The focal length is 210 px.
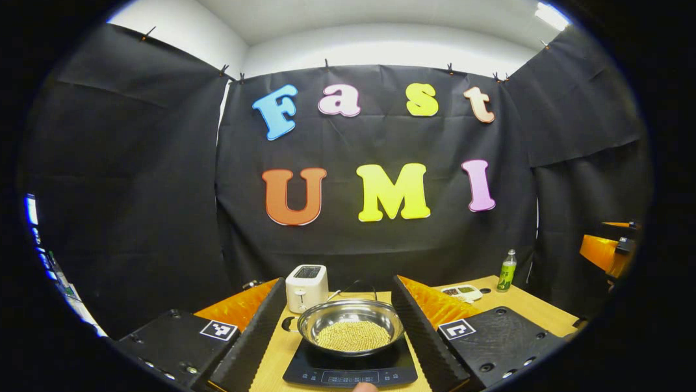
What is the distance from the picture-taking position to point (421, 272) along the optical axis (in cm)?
89.2

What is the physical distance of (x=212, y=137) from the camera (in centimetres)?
89.5

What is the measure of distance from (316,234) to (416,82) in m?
1.129

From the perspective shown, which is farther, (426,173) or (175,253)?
(426,173)

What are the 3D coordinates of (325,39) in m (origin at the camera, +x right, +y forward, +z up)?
(-0.213, 1.525, 1.787)

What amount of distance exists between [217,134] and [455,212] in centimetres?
135.2

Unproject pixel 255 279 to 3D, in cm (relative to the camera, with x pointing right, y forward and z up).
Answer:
(-46.7, 90.7, -48.9)

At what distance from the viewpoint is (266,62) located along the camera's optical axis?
1.555 m

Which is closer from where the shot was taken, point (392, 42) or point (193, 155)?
point (193, 155)

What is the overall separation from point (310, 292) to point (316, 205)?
45.8 centimetres

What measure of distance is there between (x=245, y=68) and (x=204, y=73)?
3.413ft

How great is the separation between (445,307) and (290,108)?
1.168m

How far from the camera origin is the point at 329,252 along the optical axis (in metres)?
0.923

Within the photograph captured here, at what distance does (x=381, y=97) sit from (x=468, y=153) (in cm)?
58.9

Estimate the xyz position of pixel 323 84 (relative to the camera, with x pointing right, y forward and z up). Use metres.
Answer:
(-0.140, 1.040, 0.736)

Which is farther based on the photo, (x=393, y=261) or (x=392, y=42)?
(x=392, y=42)

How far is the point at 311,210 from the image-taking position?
3.075 ft

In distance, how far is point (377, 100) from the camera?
1.022 metres

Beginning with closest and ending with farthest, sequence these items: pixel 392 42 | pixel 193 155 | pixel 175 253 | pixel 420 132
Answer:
pixel 175 253 → pixel 193 155 → pixel 420 132 → pixel 392 42

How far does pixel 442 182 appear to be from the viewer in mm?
944

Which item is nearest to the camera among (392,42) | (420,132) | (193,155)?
(193,155)

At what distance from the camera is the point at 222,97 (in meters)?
0.949

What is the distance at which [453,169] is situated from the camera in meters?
0.945
